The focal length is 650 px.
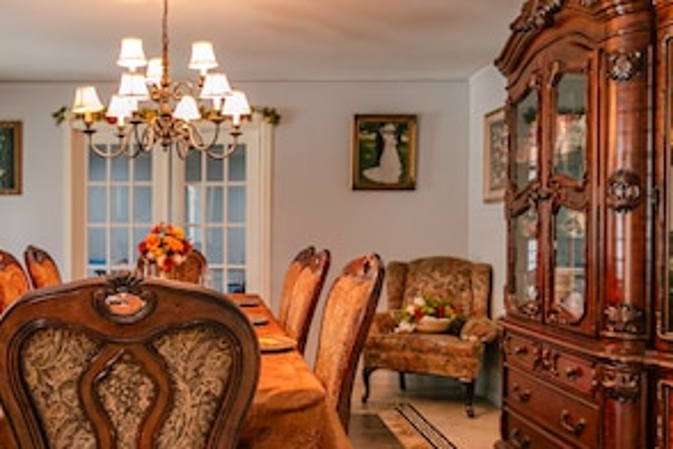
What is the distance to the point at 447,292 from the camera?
523cm

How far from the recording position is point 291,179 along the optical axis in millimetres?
5437

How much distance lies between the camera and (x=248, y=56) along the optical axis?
15.3 ft

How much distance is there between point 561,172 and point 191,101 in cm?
163

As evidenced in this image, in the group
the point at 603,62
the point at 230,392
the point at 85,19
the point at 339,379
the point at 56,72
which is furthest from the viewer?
the point at 56,72

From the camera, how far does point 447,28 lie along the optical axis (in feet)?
13.9

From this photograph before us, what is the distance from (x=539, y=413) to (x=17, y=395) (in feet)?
8.21

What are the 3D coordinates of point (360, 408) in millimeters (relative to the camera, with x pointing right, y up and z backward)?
(129, -1276, -4575)

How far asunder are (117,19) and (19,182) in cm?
214

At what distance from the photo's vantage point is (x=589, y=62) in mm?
2824

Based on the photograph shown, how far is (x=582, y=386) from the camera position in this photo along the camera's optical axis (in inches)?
110

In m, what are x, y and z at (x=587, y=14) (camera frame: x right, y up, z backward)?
(0.93, 0.81, -2.81)

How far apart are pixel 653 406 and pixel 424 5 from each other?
7.46 feet

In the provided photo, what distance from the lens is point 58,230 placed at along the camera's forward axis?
16.7 feet

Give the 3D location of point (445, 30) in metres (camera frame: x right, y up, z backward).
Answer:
(0.62, 1.19, -4.27)

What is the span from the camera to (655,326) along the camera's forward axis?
2.63 metres

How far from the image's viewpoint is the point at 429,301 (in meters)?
5.07

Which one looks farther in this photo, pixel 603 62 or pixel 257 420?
pixel 603 62

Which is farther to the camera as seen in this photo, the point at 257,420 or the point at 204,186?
the point at 204,186

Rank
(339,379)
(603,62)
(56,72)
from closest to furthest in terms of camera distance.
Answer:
(339,379) → (603,62) → (56,72)

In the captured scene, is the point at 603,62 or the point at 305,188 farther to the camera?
the point at 305,188

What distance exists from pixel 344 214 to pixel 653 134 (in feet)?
10.1

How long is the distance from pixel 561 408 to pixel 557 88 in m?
1.35
